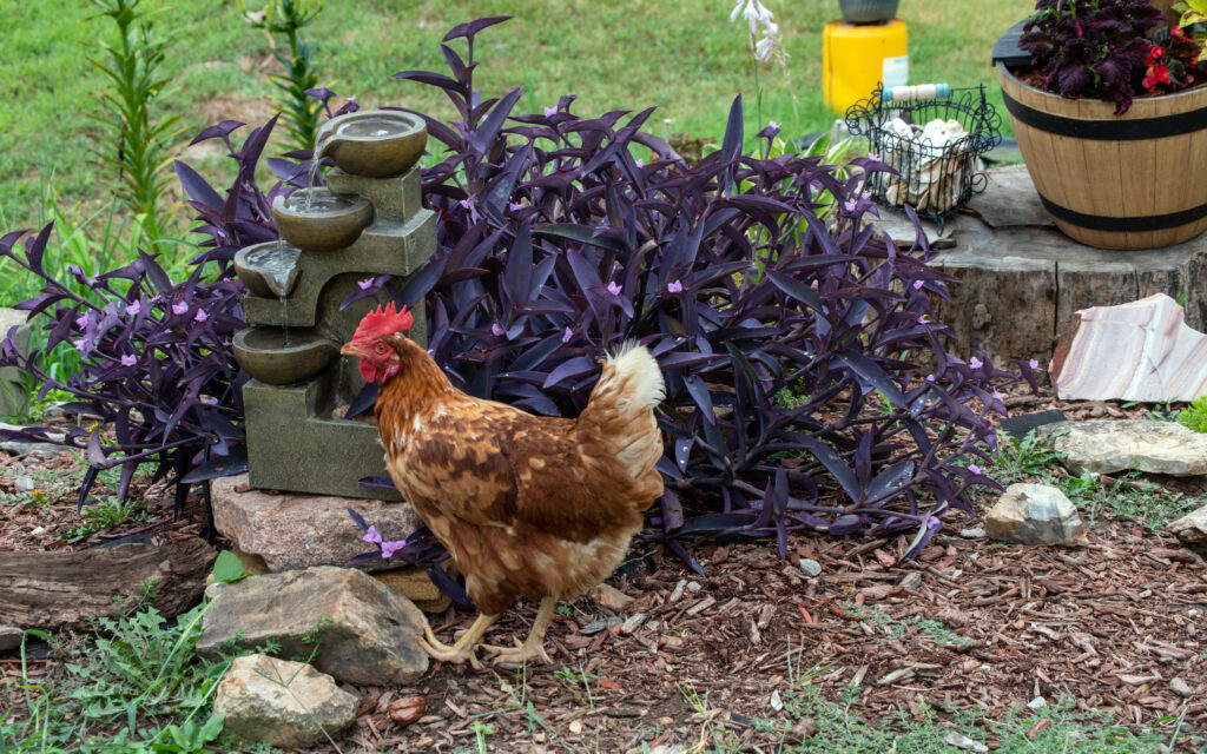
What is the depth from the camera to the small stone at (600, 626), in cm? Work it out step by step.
Edges: (579, 632), (621, 618)
Actual size across the line of sight ≈ 13.7 cm
Size in the image = sqrt((621 - 579)^2 + (632 - 618)^2) = 44 px
Focal length ≈ 1100 px
Distance from the camera = focal length * actual size / size in the image = 1100 * 13.7 / 44 = 342.5 cm
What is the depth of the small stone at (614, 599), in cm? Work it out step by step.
Edges: (592, 588), (627, 608)
Actual size across the line of sight ≈ 12.5 cm
Size in the image = sqrt((627 - 592)^2 + (608 - 588)^2) = 40 px
Distance from the camera = focal length * actual size / size in the image = 1100 * 12.5 / 40 = 343.8 cm
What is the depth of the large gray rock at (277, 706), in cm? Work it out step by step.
Edges: (216, 690), (356, 717)
Actual size across the line of sight ≈ 36.5 cm
Size in the image = sqrt((356 - 216)^2 + (717 - 690)^2) = 143 px
Distance from the camera = focal length * actual size / size in the image = 1100 * 36.5 / 143 = 280.8 cm
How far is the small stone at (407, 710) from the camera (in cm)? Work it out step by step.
Edges: (387, 708), (426, 708)
Actual size across the line of sight ≈ 10.8 cm
Size in the image = 426 - 387 = 39 px
Distance from the camera = focal length * actual size / size in the image = 1100 * 10.8 / 39 = 304.6 cm
